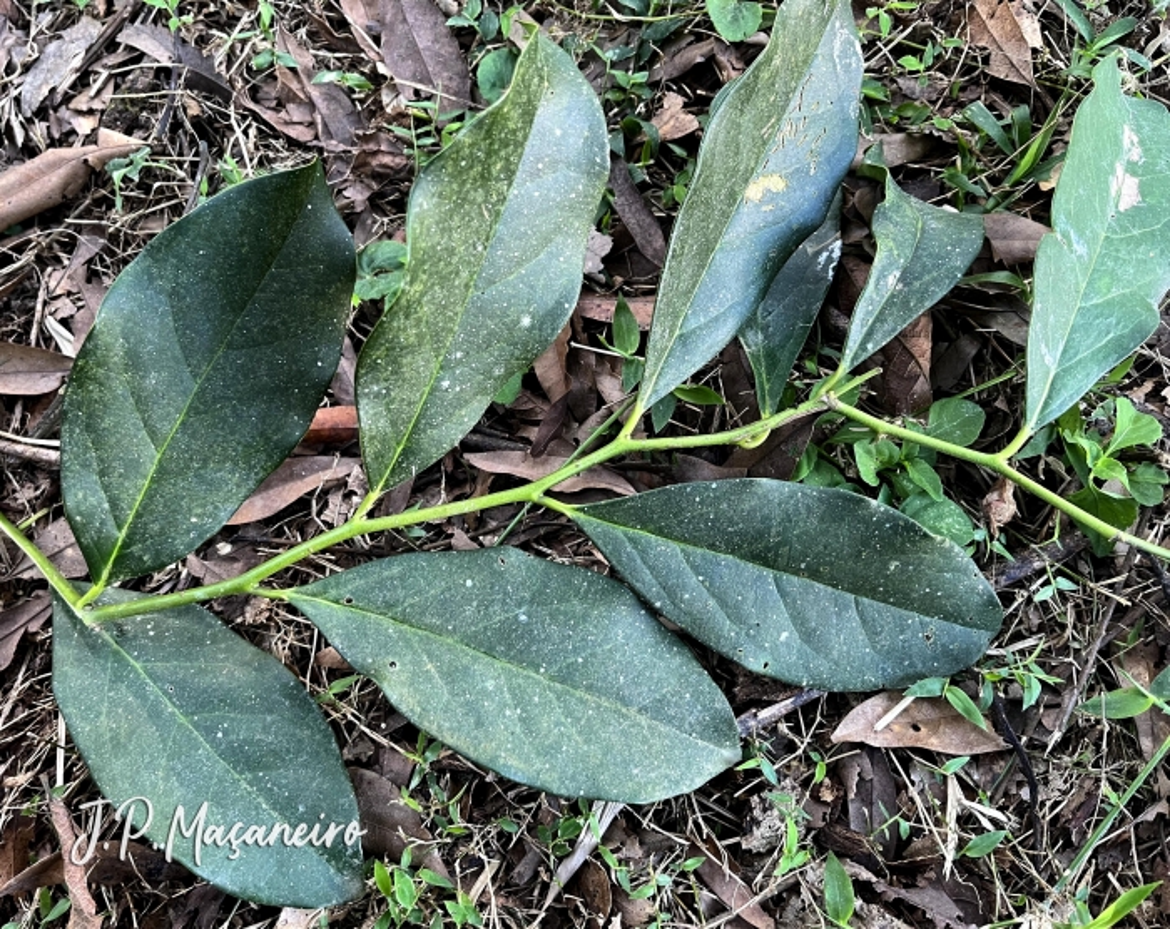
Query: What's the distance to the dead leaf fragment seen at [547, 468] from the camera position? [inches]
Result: about 15.1in
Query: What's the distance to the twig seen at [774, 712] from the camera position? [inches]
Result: about 14.7in
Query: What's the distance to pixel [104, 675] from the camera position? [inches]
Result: about 13.3in
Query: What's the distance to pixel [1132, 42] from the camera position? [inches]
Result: about 15.8in
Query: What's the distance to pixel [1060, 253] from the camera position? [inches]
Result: about 13.3in
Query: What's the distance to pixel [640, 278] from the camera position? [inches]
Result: about 15.7in
